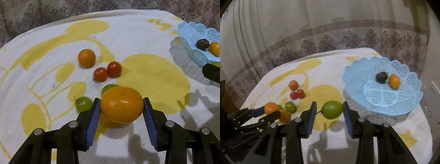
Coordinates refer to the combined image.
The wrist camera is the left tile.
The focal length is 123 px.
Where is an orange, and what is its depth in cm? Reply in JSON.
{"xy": [122, 105], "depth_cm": 10.3}
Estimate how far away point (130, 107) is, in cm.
10.3
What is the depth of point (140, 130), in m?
0.165
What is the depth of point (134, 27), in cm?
37.6
